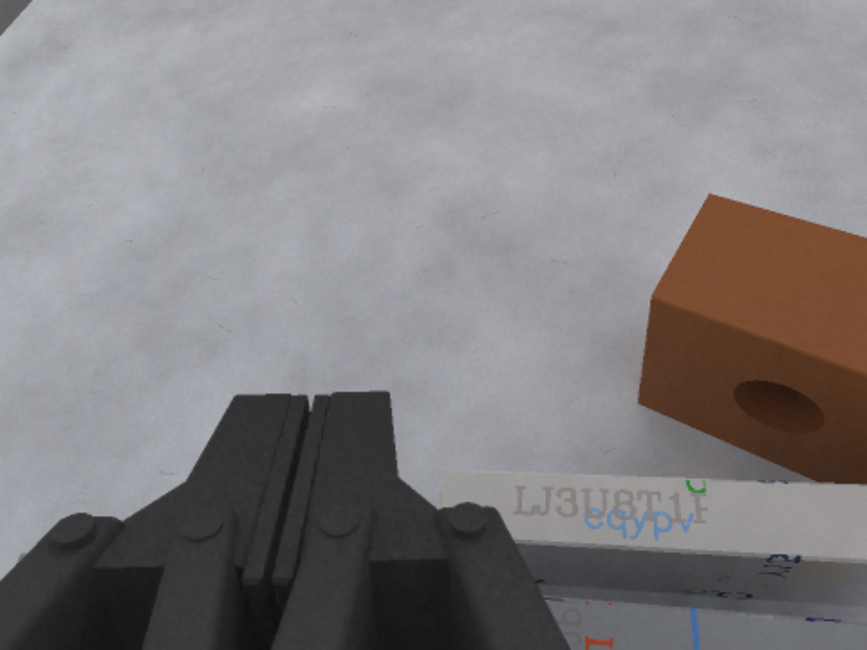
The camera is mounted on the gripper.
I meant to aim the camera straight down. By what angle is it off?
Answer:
36°
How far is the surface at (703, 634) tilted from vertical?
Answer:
90°
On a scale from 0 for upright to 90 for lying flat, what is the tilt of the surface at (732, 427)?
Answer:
0°
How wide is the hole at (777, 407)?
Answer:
1 inch
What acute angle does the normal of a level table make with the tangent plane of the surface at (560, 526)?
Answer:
90°
